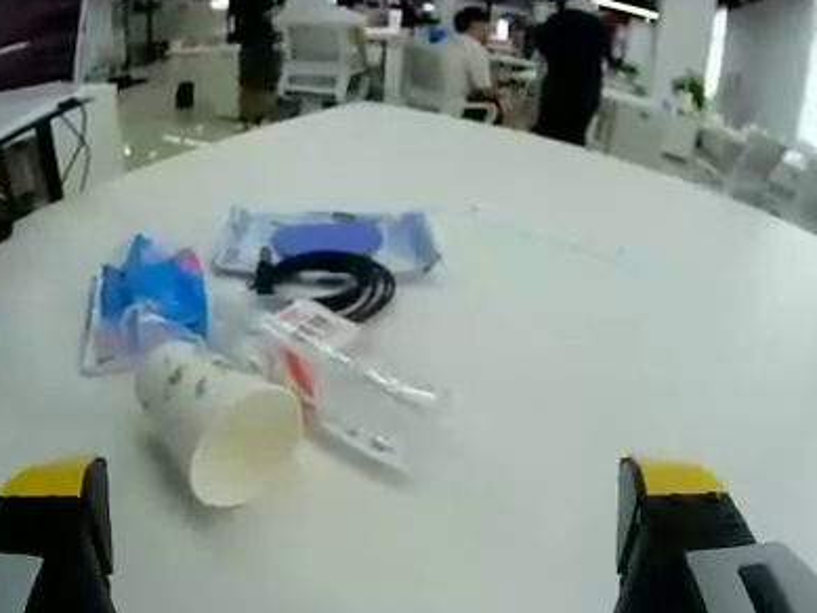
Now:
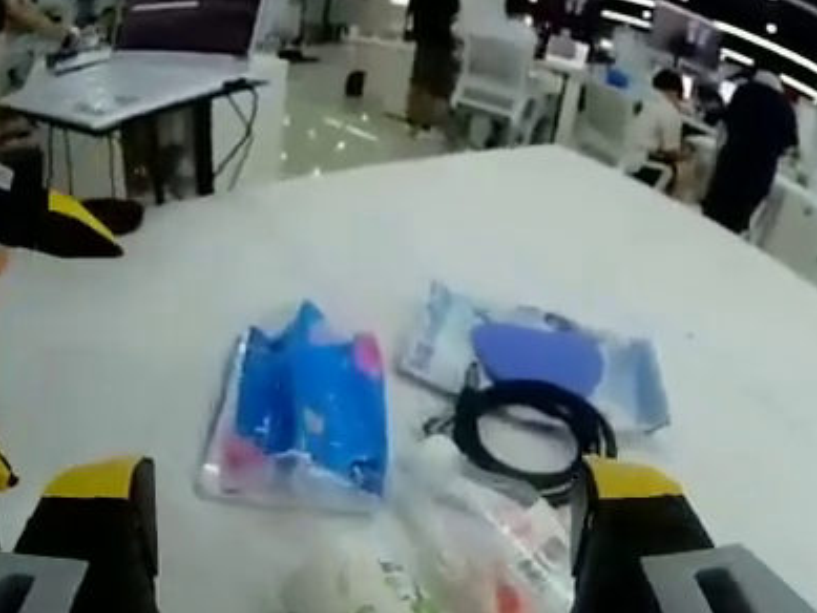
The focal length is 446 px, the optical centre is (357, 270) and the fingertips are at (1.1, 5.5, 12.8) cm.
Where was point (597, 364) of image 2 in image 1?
[377, 235]
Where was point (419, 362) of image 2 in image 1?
[228, 259]
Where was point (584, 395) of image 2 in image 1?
[366, 255]
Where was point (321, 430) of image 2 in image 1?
[157, 308]
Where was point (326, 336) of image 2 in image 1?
[155, 256]
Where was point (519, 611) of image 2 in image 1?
[306, 370]
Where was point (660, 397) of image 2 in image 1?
[431, 244]
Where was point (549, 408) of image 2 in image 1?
[336, 268]
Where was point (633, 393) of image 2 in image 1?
[409, 247]
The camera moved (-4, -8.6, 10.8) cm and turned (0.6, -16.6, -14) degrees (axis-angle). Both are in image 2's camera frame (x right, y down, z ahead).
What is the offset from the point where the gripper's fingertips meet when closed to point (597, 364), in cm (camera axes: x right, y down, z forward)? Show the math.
Same point in image 1: (377, 235)
Lens distortion: too large to triangulate
Estimated depth ≈ 31.5 cm
Right of the camera ≈ 19.3 cm
Down from the camera ≈ 7.6 cm
Offset = (right, down, depth) − fingertips = (19.3, 7.6, 31.5) − (1.1, 5.5, 12.8) = (18.2, 2.1, 18.7) cm
Between the fingers? no
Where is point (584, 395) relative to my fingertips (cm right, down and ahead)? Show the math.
Same point in image 1: (366, 255)
Lens distortion: too large to triangulate
Estimated depth ≈ 29.1 cm
Right of the camera ≈ 16.9 cm
Down from the camera ≈ 9.4 cm
Offset = (right, down, depth) − fingertips = (16.9, 9.4, 29.1) − (1.1, 5.5, 12.8) = (15.8, 3.9, 16.3) cm
Between the fingers? no
